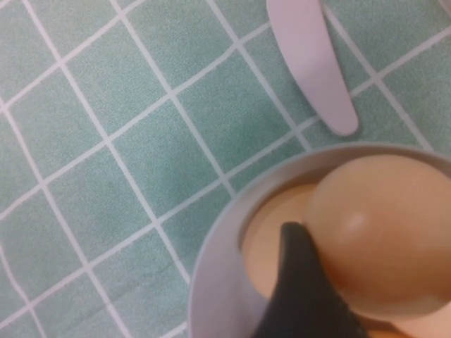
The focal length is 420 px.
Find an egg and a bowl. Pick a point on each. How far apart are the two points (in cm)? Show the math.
Egg: at (378, 214), depth ≈ 10.3 cm
Bowl: at (226, 308), depth ≈ 17.2 cm
Gap in the image plane ≈ 5.7 cm
Depth gap = 17.2 − 10.3 = 6.9 cm
Straight-line distance = √(gap in the image plane² + depth gap²) = √(5.7² + 6.9²) = 8.9 cm
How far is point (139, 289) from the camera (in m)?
0.200
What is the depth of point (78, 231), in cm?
20.8
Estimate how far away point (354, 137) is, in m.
0.178
